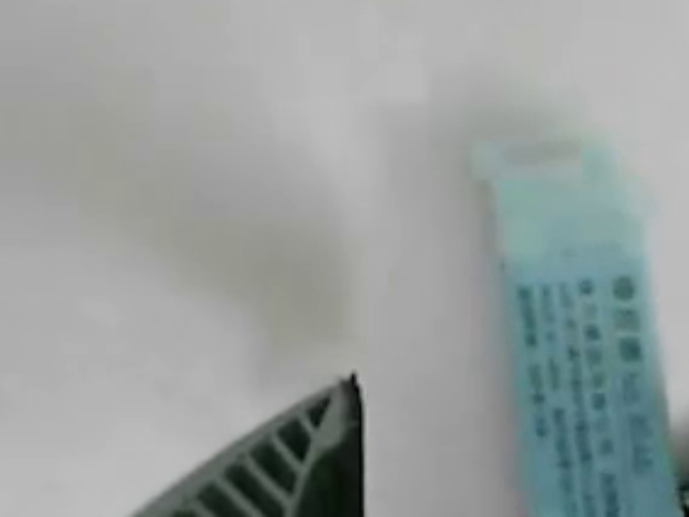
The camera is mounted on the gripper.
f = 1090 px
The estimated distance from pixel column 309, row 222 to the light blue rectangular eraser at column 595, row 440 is 4.6 cm.
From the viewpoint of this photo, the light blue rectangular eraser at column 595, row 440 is 13.5 cm away.
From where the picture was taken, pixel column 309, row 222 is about 14.4 cm away.
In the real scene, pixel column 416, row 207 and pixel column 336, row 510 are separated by 4.5 cm, point to point.
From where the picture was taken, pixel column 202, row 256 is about 14.6 cm away.
